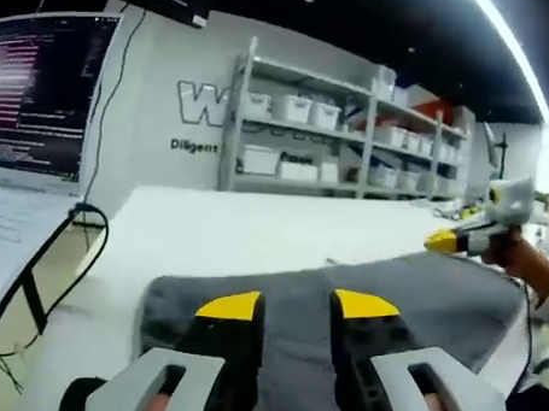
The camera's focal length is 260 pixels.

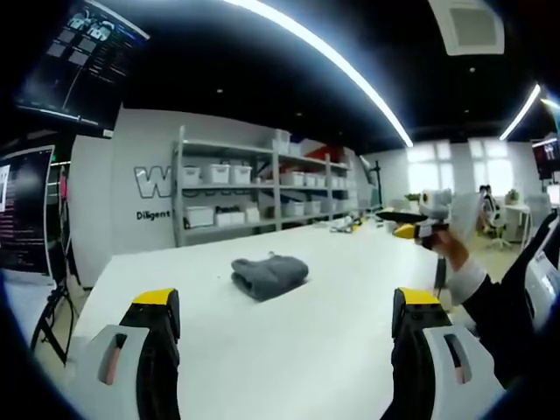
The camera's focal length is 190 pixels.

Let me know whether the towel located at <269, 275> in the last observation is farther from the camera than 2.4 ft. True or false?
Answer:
False.
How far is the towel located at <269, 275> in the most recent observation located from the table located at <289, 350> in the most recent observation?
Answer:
0.8 ft.
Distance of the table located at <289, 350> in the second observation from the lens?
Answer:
0.8 ft.
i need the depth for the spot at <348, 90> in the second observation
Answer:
9.4 ft.
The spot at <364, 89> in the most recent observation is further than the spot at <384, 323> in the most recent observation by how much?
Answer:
6.3 ft.
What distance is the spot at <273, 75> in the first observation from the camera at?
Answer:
8.1 ft.
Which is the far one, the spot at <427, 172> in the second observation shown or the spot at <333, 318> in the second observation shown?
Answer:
The spot at <427, 172> in the second observation shown.
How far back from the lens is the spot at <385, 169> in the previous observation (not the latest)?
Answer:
10.3 ft.
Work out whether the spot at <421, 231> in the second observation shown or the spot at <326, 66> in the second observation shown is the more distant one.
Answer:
The spot at <326, 66> in the second observation shown.
